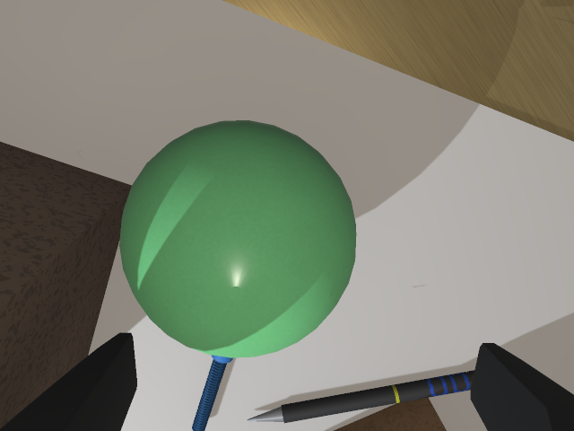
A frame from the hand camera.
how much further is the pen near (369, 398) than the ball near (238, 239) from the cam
89 millimetres
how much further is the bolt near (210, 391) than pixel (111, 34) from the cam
38 millimetres
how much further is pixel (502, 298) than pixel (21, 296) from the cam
99 millimetres
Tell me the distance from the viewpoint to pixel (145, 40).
131 millimetres
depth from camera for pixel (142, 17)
129 millimetres
